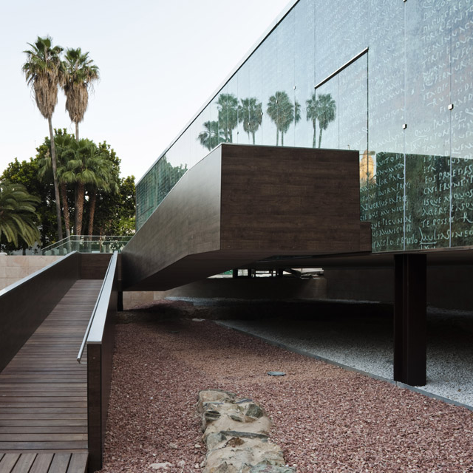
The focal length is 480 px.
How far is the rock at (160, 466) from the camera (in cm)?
421.9
